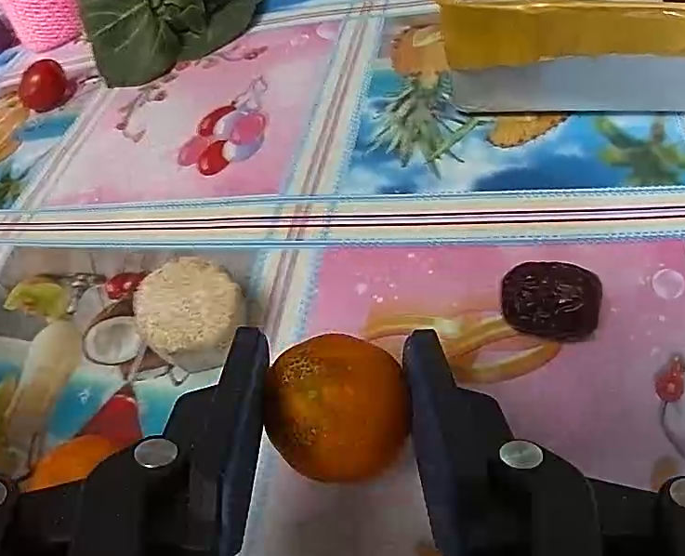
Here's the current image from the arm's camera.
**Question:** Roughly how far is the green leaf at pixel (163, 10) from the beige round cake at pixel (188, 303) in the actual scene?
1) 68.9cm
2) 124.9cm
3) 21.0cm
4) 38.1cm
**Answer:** 3

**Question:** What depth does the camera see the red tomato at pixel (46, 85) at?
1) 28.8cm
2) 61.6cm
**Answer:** 1

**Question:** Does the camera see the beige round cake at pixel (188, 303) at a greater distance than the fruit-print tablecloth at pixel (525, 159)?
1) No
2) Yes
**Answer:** 1

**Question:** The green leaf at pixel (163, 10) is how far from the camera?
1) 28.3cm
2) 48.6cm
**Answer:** 1

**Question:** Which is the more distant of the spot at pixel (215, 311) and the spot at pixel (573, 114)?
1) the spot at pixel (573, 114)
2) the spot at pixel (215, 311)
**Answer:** 1

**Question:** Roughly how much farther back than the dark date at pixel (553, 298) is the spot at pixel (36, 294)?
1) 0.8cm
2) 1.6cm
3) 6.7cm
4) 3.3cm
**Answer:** 3

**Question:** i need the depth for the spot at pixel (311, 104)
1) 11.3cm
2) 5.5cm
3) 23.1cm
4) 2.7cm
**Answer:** 3

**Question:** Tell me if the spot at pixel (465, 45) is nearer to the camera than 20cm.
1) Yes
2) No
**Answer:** 1

